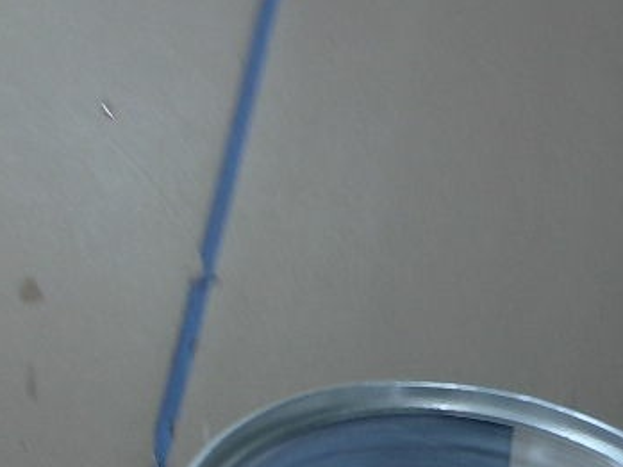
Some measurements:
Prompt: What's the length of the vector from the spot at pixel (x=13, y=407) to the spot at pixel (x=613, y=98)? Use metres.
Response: Approx. 0.300 m.

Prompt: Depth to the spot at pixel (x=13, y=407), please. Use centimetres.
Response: Approx. 39.8 cm.

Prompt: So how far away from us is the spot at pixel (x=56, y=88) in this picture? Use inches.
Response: Approx. 17.4 in.

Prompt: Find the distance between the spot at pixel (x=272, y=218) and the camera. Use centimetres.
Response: Approx. 37.3 cm.

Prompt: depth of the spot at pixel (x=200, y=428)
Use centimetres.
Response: Approx. 35.9 cm.

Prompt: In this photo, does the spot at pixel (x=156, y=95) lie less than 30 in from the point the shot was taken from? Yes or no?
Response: Yes.

